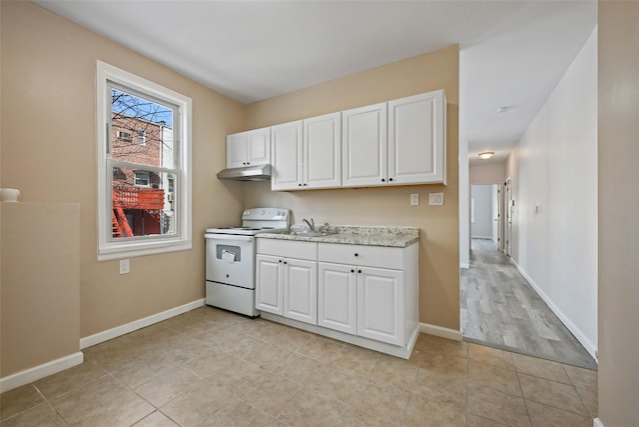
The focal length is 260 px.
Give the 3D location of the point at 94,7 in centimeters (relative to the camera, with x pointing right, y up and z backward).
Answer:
(-170, 156, -199)

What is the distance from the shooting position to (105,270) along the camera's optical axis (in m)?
2.34

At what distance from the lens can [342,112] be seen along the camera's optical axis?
2656mm

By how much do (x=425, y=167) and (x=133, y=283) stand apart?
9.65 ft

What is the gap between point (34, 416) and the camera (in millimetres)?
1465

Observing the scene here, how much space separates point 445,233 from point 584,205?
1.23m

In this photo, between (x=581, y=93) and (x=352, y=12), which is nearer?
(x=352, y=12)

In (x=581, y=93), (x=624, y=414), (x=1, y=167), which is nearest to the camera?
(x=624, y=414)

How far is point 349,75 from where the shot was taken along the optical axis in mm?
2947

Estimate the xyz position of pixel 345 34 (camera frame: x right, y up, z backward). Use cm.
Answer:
(23, 156, -229)

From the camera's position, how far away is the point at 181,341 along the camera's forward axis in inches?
92.0

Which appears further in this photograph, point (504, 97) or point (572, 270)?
point (504, 97)

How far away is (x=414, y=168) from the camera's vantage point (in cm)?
233

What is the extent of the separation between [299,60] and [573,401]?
3412 millimetres

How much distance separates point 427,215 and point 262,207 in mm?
2130

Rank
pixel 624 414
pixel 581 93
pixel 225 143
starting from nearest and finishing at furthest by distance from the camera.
pixel 624 414 → pixel 581 93 → pixel 225 143

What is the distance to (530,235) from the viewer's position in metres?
4.28

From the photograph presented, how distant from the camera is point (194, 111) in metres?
3.09

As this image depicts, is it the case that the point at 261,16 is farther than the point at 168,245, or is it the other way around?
the point at 168,245

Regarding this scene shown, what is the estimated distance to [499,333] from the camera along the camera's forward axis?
8.21 ft

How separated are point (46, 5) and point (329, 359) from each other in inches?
135

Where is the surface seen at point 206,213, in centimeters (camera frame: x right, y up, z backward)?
(-141, 0, -326)

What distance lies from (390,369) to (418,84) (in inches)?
99.7
